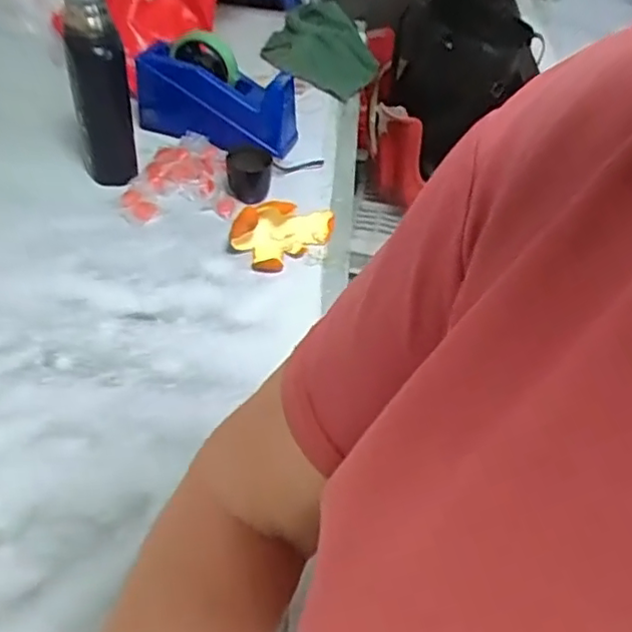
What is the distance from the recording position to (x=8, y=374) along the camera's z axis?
21.60 inches

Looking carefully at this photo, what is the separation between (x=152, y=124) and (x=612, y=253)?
2.666 ft

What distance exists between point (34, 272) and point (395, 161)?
0.541 metres

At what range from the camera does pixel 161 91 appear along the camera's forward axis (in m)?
0.827

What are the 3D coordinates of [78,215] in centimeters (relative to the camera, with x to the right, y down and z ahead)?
(-25.9, -11.0, 70.3)

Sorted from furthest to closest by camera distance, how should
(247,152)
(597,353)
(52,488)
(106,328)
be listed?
1. (247,152)
2. (106,328)
3. (52,488)
4. (597,353)

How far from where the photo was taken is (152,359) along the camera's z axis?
57.1 centimetres

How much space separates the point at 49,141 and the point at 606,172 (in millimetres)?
771

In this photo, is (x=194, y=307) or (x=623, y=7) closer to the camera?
(x=194, y=307)

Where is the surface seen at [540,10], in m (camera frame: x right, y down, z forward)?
(0.438, -0.596, 1.258)

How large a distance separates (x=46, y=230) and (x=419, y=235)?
546mm

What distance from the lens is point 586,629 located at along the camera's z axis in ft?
0.553

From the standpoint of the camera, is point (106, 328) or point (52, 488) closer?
point (52, 488)

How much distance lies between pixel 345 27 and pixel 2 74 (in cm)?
59.2

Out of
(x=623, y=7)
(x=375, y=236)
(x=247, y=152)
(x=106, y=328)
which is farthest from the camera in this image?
(x=623, y=7)

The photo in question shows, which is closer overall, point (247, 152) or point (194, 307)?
point (194, 307)

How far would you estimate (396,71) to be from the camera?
1046 mm

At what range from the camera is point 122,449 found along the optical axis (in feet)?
1.666

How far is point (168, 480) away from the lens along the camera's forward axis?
488 mm

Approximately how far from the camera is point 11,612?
0.419 metres

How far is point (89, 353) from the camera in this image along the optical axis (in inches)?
22.51

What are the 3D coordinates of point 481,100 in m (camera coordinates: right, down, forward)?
(0.230, -0.300, 0.898)

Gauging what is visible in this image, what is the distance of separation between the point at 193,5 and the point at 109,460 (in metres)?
0.790
